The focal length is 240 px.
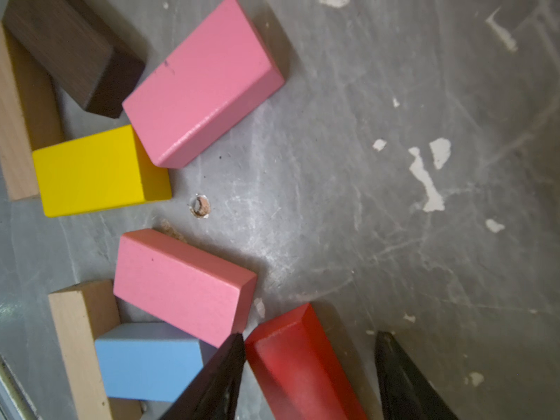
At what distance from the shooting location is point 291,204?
96mm

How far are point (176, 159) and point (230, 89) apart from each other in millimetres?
36

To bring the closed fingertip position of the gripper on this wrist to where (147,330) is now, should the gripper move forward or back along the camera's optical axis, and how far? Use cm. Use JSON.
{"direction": "forward", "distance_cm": 2.6}

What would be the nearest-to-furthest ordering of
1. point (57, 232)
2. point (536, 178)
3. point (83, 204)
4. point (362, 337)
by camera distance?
point (536, 178) < point (362, 337) < point (83, 204) < point (57, 232)

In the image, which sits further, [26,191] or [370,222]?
[26,191]

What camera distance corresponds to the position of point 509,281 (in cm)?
7.2

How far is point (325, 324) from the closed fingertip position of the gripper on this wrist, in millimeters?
11

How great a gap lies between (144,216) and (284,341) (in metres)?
0.086

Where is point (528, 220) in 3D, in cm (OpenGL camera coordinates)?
(8.1, -0.3, -6.9)

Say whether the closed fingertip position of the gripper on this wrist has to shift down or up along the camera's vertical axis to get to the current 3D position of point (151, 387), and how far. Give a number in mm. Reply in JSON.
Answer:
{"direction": "down", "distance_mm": 25}

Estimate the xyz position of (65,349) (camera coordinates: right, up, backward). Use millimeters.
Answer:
(-109, -66, -134)

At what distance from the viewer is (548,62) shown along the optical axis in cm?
6.3

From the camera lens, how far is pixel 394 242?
84mm

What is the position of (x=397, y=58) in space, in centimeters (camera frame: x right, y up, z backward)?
(4.0, 4.8, -7.7)

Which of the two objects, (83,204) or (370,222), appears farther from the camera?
(83,204)

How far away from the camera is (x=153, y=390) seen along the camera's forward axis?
11.5 centimetres

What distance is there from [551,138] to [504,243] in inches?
1.31

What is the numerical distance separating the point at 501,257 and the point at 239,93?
10.3cm

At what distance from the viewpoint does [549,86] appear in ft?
0.208

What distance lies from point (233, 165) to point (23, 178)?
10.5 cm

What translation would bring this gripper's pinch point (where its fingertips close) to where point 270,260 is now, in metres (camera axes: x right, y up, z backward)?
(-0.015, 0.031, -0.007)

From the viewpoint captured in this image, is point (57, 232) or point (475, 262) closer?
point (475, 262)

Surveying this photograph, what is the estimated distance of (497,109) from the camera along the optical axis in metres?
0.069

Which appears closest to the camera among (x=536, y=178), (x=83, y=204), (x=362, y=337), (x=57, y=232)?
(x=536, y=178)

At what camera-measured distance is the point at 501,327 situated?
0.074 metres

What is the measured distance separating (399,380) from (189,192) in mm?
103

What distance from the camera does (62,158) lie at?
0.375ft
